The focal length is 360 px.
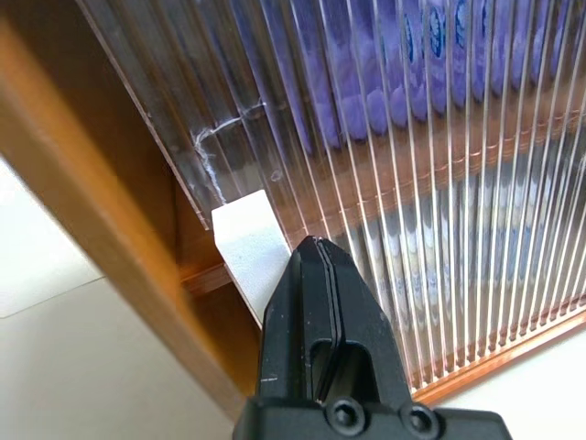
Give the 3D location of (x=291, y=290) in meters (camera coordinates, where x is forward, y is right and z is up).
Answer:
(0.081, 0.000, -0.015)

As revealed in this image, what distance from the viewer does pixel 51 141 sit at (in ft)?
0.268

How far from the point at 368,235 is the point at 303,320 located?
0.065 m

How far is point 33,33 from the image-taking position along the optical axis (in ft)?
0.318

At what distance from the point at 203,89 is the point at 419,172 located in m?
0.081

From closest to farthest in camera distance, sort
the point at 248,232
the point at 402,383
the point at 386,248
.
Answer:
the point at 402,383 → the point at 248,232 → the point at 386,248

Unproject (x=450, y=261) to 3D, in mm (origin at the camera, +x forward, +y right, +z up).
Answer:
(150, 66, -17)

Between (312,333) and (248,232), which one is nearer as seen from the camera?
(312,333)

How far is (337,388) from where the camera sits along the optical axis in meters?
0.074

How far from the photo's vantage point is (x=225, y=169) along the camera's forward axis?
105 millimetres

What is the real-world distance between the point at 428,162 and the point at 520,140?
3.5cm

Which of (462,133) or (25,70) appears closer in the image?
(25,70)

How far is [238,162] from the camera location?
0.105 meters

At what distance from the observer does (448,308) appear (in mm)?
163

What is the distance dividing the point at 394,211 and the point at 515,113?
5.4cm

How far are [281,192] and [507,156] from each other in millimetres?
84

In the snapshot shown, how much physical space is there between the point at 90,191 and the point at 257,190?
0.044 meters

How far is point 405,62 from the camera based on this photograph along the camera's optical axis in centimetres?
10.3

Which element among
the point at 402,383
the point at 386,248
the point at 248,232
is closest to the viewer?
the point at 402,383

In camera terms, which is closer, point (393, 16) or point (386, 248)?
point (393, 16)

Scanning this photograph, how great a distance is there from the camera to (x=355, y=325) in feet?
0.235

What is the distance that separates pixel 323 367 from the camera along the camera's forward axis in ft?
0.232

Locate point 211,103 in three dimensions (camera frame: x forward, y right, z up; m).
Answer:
(0.097, -0.022, 0.032)
